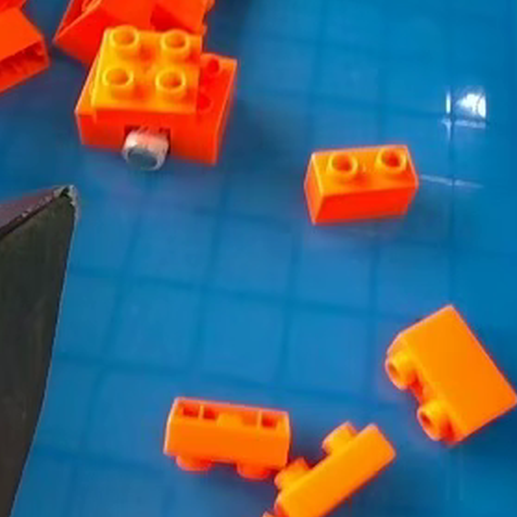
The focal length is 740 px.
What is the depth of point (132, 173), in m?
0.231
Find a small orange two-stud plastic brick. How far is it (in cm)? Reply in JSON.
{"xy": [438, 360], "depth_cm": 18.8}
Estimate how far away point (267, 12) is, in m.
0.272
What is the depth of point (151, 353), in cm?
20.0
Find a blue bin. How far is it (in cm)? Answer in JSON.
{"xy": [438, 36], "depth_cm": 27.2}
